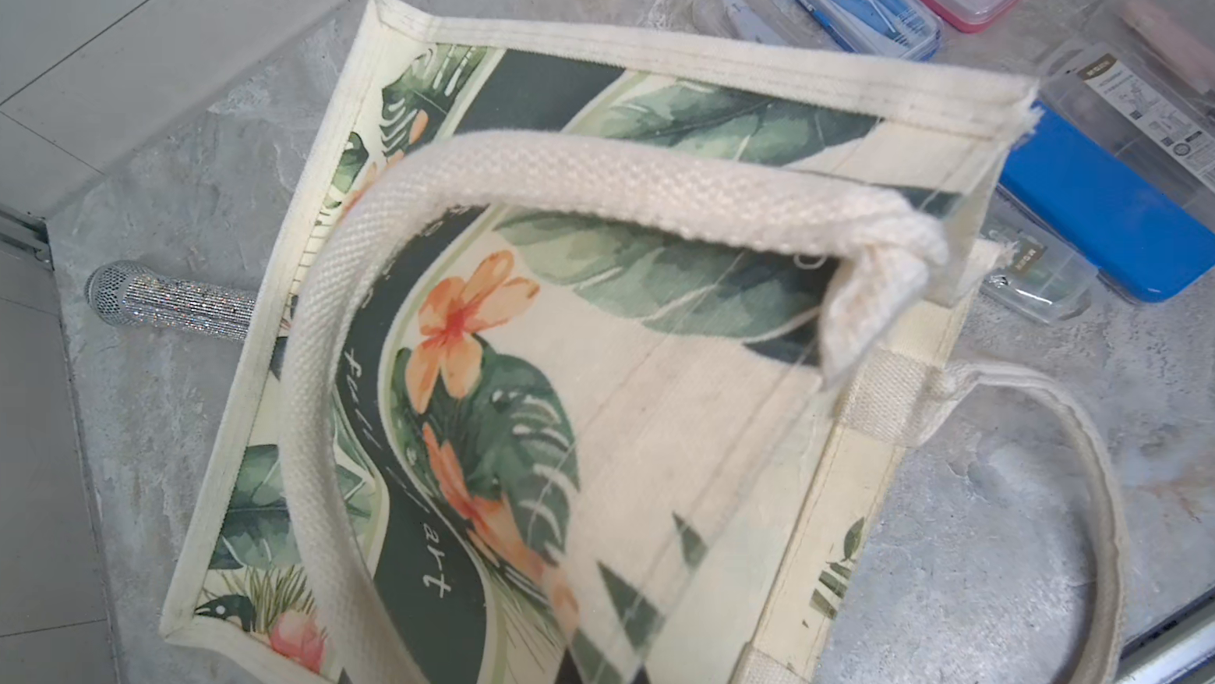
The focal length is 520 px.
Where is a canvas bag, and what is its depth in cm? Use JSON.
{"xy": [512, 278], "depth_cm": 11.5}
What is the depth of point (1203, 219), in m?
0.305
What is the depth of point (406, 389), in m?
0.124
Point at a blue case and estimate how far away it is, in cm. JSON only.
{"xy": [1151, 248], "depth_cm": 30.2}
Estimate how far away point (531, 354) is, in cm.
10.2
